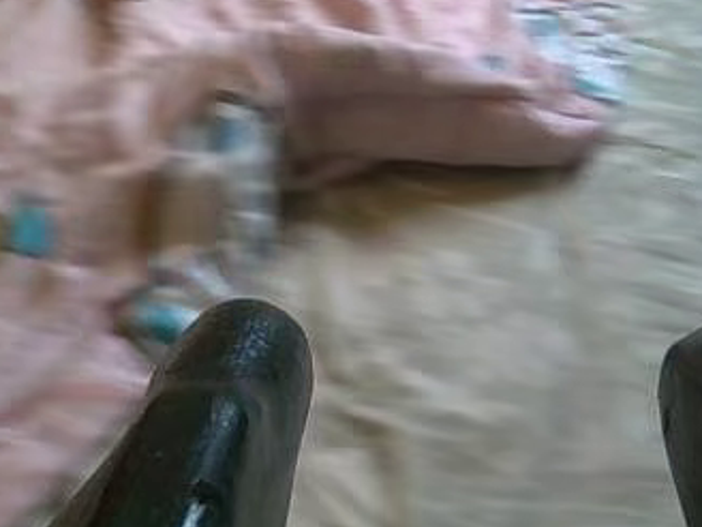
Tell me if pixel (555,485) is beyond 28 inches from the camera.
No
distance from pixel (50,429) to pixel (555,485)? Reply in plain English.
A straight line from pixel (50,429) to pixel (555,485) would be 10.3 inches long.
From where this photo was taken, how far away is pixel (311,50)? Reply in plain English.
The scene depth at pixel (311,50) is 22.5 inches.
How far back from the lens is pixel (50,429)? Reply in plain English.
The z-distance from the camera to pixel (50,429) is 16.9 inches.
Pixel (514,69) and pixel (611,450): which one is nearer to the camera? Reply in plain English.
Between pixel (514,69) and pixel (611,450), the one that comes first in depth is pixel (611,450).
